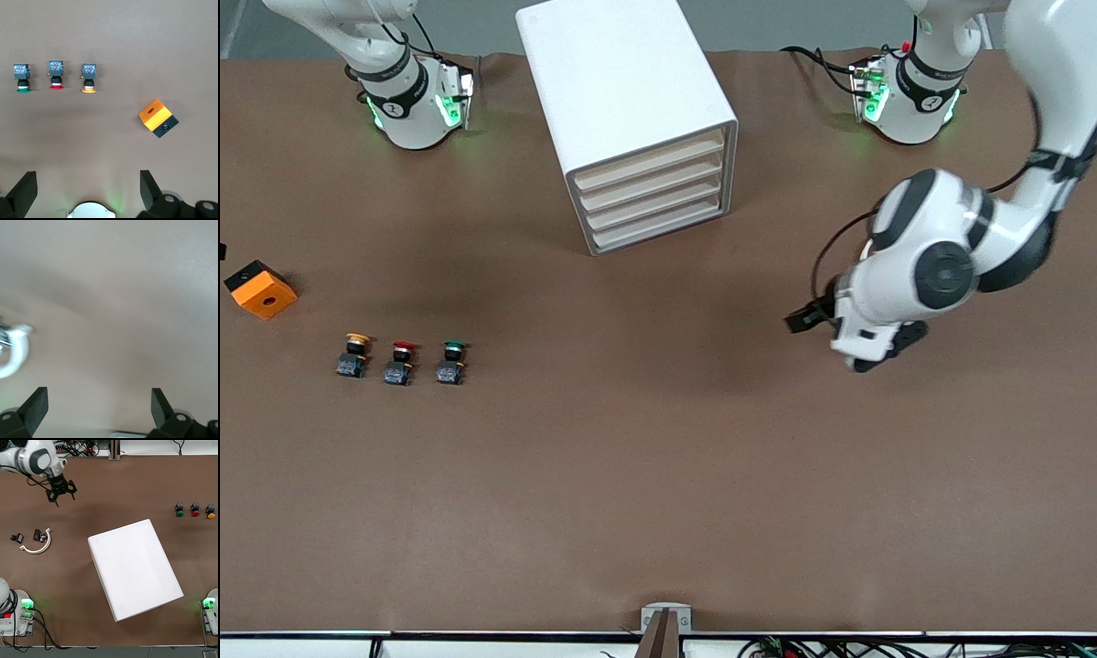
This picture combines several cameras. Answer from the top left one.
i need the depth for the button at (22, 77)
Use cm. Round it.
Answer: Estimated at 46 centimeters.
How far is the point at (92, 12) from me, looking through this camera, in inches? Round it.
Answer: 17 inches.
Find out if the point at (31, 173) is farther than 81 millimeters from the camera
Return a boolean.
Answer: true
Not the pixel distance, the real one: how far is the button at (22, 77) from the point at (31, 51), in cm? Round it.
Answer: I get 8 centimeters.
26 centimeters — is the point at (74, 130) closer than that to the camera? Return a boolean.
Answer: false
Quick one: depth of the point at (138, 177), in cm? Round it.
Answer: It's about 63 centimeters away.
